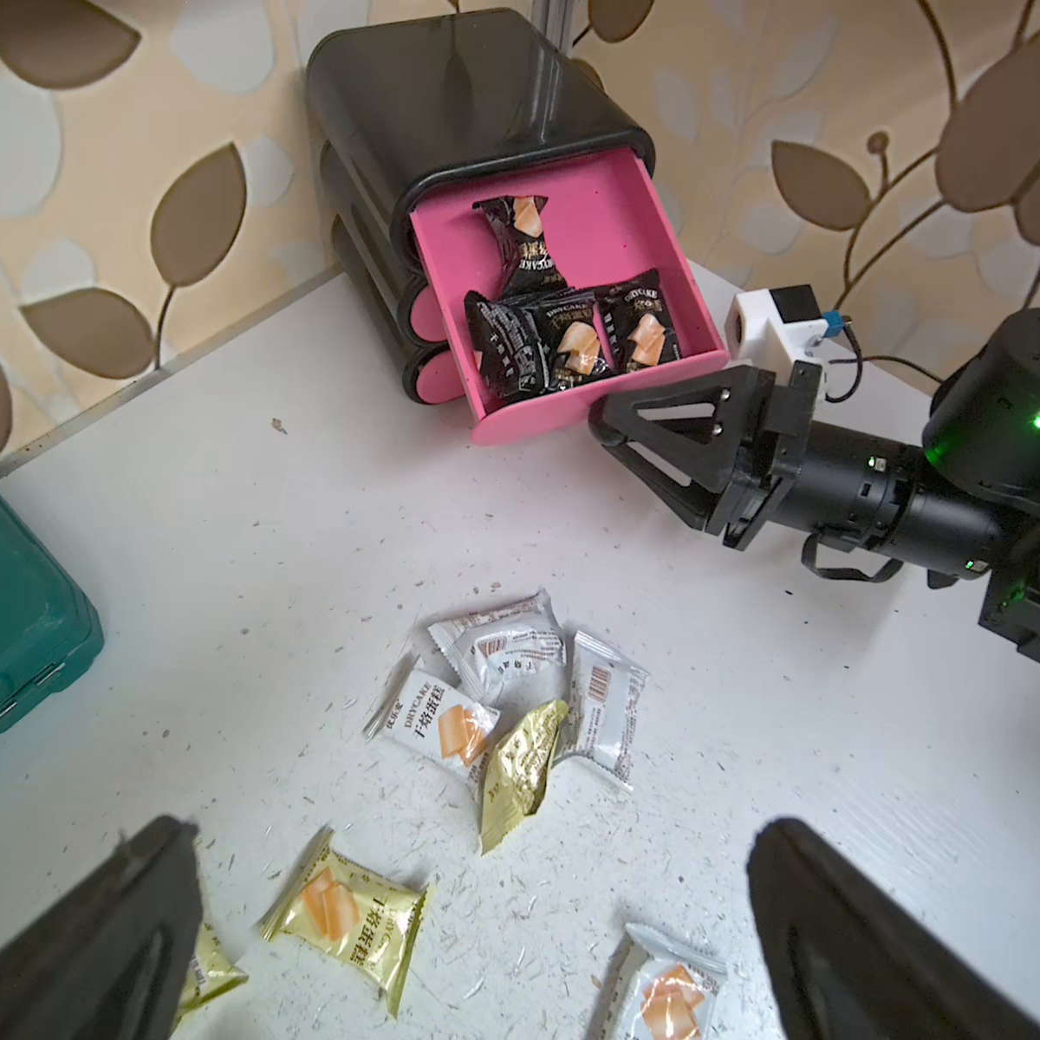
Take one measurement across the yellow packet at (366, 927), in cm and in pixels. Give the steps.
Actual span ~ 7.2 cm
Endpoints: (291, 879), (411, 956)
Span in the image = sqrt((411 - 291)**2 + (956 - 879)**2) = 143 px
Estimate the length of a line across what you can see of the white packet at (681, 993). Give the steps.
Actual span ~ 5.1 cm
Endpoints: (620, 981), (715, 1001)
Span in the image = sqrt((715 - 620)**2 + (1001 - 981)**2) = 97 px
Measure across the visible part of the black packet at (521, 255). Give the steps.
Actual span ~ 6.0 cm
Endpoints: (507, 196), (531, 293)
Span in the image = sqrt((531 - 507)**2 + (293 - 196)**2) = 100 px
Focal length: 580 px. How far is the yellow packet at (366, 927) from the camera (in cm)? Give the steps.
Depth = focal length * actual span / span in the image = 580 * 7.2 / 143 = 29.2 cm
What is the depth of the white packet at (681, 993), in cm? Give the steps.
Depth = focal length * actual span / span in the image = 580 * 5.1 / 97 = 30.5 cm
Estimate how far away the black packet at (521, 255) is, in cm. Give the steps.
Depth = focal length * actual span / span in the image = 580 * 6.0 / 100 = 34.8 cm
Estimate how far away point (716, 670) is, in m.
0.391
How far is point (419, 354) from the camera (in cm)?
44.3
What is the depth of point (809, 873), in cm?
8.1
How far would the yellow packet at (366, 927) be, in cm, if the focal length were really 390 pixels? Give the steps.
Depth = focal length * actual span / span in the image = 390 * 7.2 / 143 = 19.6 cm
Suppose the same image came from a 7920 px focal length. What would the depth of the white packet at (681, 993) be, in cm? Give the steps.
Depth = focal length * actual span / span in the image = 7920 * 5.1 / 97 = 416.4 cm
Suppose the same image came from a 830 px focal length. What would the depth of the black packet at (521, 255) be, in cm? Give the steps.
Depth = focal length * actual span / span in the image = 830 * 6.0 / 100 = 49.8 cm
